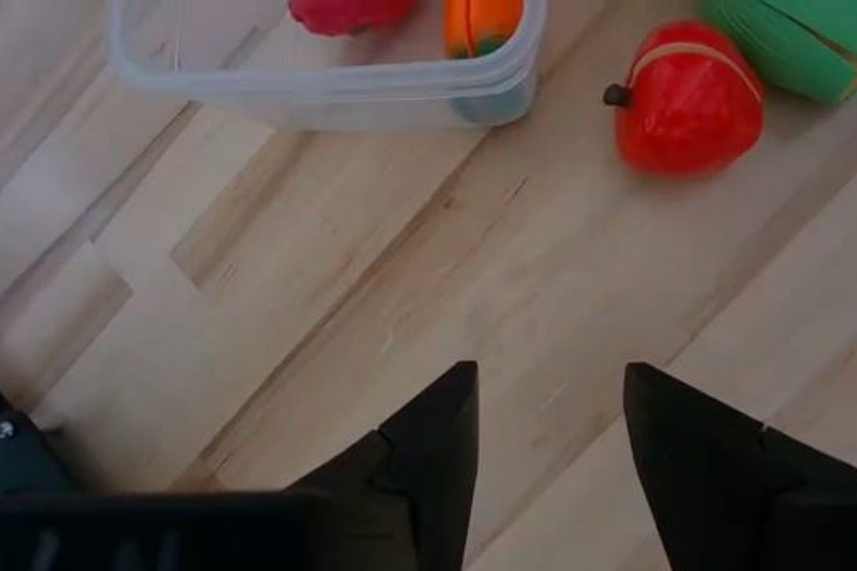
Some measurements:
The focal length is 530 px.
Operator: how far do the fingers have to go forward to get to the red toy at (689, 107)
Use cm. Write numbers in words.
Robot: twelve centimetres
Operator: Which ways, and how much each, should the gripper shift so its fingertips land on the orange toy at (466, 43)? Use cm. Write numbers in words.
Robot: three centimetres left, eight centimetres up, sixteen centimetres forward
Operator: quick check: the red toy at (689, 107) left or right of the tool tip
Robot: right
